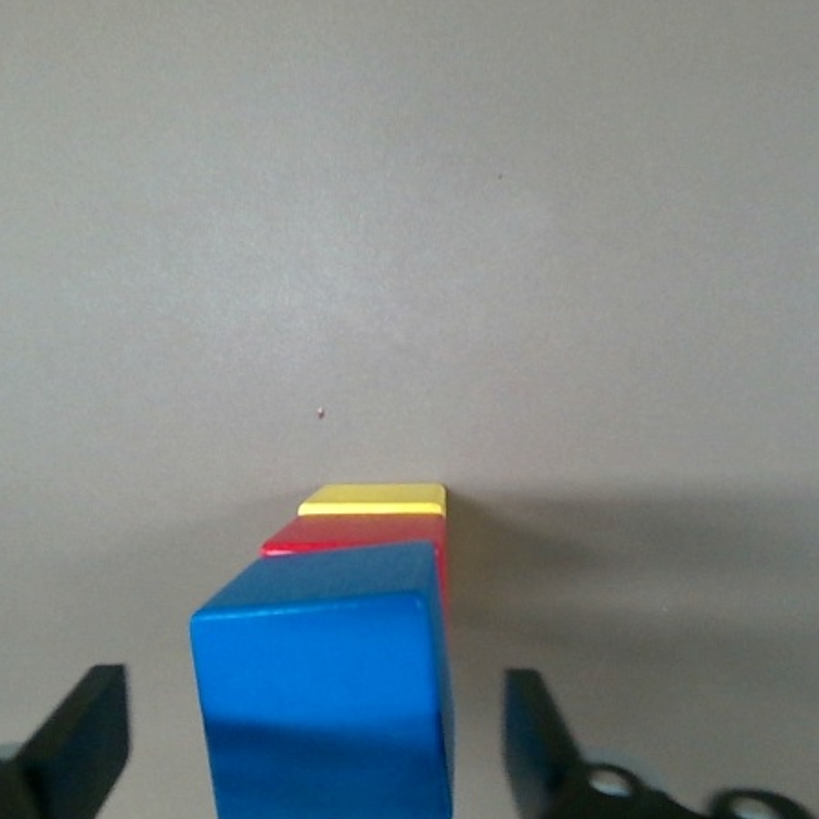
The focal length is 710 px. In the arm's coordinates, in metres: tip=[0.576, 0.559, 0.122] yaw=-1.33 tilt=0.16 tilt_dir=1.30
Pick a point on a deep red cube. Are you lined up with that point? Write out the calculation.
Deep red cube: pixel (339, 536)
Spot straight below the gripper: (323, 693)
Gap right in the image ≈ -0.001 m
Gap up in the image ≈ 0.031 m
Image right, in the arm's axes = (cos(yaw), sin(yaw)) = (cos(-1.33), sin(-1.33)) = (0.238, -0.971)
Image up, in the arm's axes = (-sin(yaw), cos(yaw)) = (0.971, 0.238)
Move = gap right × image right + gap up × image up = -0.001 × (0.238, -0.971) + 0.031 × (0.971, 0.238) = (0.030, 0.008) m
Goal = tip + move = (0.576, 0.559) + (0.030, 0.008) = (0.606, 0.567) m
Length of the move = √(0.030² + 0.008²) = 0.031 m
Lined up (within 0.02 m)? 0.031 ≥ 0.02, so no
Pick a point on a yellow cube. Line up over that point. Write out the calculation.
Yellow cube: pixel (370, 498)
Spot straight below the gripper: (323, 693)
Gap right in the image ≈ 0.000 m
Gap up in the image ≈ 0.035 m
Image right, in the arm's axes = (cos(yaw), sin(yaw)) = (cos(-1.33), sin(-1.33)) = (0.238, -0.971)
Image up, in the arm's axes = (-sin(yaw), cos(yaw)) = (0.971, 0.238)
Move = gap right × image right + gap up × image up = 0.000 × (0.238, -0.971) + 0.035 × (0.971, 0.238) = (0.034, 0.008) m
Goal = tip + move = (0.576, 0.559) + (0.034, 0.008) = (0.610, 0.567) m
Length of the move = √(0.034² + 0.008²) = 0.035 m
Already lined up (within 0.02 m)? 0.035 ≥ 0.02, so no
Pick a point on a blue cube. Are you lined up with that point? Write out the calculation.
Blue cube: pixel (324, 701)
Spot straight below the gripper: (323, 693)
Gap right in the image ≈ 0.007 m
Gap up in the image ≈ 0.011 m
Image right, in the arm's axes = (cos(yaw), sin(yaw)) = (cos(-1.33), sin(-1.33)) = (0.238, -0.971)
Image up, in the arm's axes = (-sin(yaw), cos(yaw)) = (0.971, 0.238)
Move = gap right × image right + gap up × image up = 0.007 × (0.238, -0.971) + 0.011 × (0.971, 0.238) = (0.012, -0.004) m
Goal = tip + move = (0.576, 0.559) + (0.012, -0.004) = (0.588, 0.555) m
Length of the move = √(0.012² + (-0.004)²) = 0.013 m
Lined up (within 0.02 m)? 0.013 < 0.02, so yes
